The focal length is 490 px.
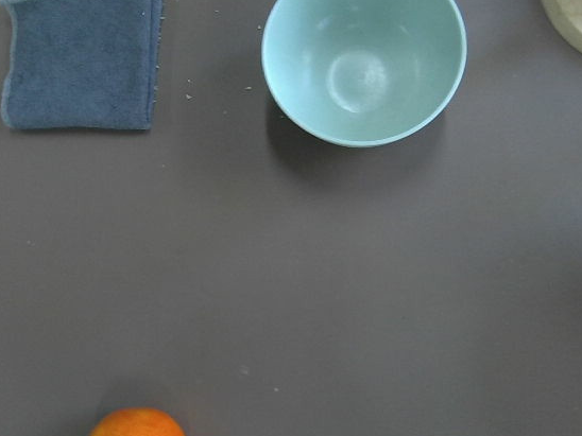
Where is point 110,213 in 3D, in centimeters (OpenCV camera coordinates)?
(-14.4, -0.3, 39.5)

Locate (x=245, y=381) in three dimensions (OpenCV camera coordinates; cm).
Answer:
(-3.4, 12.2, 36.8)

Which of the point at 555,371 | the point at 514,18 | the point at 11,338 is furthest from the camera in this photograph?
the point at 11,338

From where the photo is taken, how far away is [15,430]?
0.39m

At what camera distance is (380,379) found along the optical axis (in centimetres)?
35.6

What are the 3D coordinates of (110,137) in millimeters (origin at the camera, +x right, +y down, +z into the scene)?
(-147, -66, 401)

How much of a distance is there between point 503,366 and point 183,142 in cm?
29.3

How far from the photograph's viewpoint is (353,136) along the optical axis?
1.143 feet

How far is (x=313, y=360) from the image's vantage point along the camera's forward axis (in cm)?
36.3

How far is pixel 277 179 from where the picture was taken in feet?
1.25

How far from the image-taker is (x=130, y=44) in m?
0.40

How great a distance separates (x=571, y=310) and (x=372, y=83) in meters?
0.22

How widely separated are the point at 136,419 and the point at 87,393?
0.210 ft

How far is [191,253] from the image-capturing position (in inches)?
15.09

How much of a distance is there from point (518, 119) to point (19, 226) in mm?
402

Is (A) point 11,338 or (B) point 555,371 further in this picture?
(A) point 11,338

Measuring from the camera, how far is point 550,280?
1.141 feet

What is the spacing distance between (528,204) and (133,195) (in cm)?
30.2

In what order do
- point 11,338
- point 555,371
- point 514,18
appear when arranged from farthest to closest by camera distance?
point 11,338, point 514,18, point 555,371

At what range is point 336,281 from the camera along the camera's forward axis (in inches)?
14.45

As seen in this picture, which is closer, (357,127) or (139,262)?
(357,127)

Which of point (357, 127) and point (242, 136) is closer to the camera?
point (357, 127)
